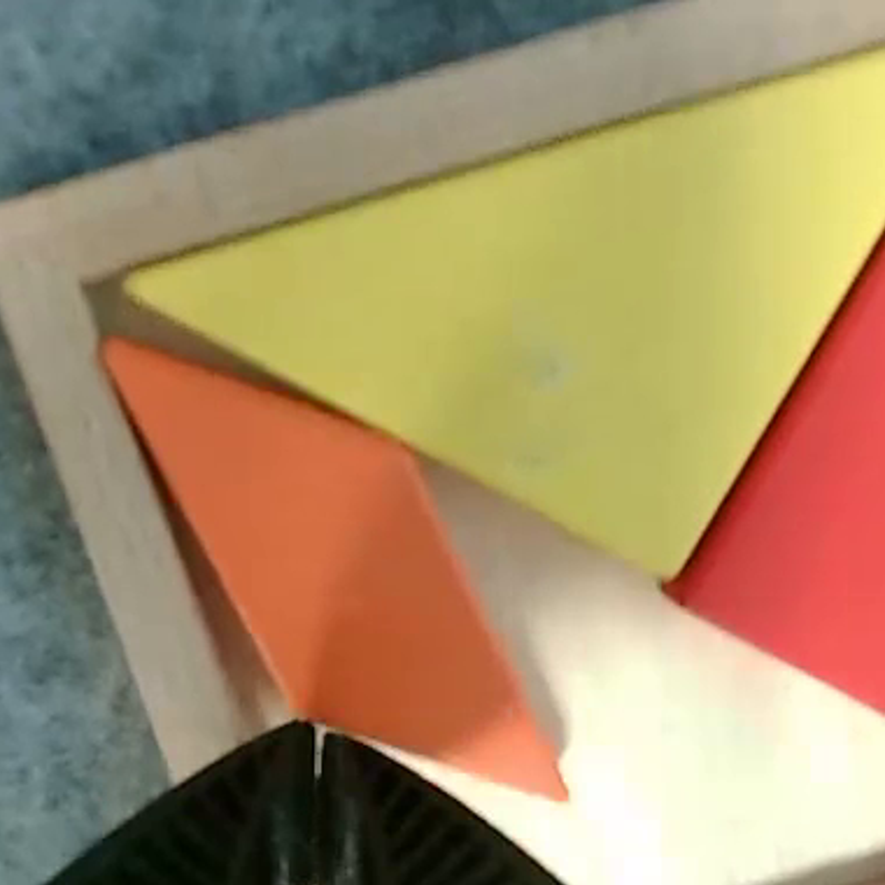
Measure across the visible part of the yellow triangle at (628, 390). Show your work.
Actual size ≈ 4.7 cm
Edges: (554, 143), (681, 564)
Size in pixels = √((681 − 554)² + (564 − 143)²) = 440 px
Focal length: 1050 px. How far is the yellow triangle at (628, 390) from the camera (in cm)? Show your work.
Distance = focal length × actual size ÷ size in pixels = 1050 × 4.7 ÷ 440 = 11.2 cm
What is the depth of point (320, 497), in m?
0.12
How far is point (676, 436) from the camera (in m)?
0.12
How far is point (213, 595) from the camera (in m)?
0.12
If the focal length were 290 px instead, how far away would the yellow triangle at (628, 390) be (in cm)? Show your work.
Distance = focal length × actual size ÷ size in pixels = 290 × 4.7 ÷ 440 = 3.1 cm
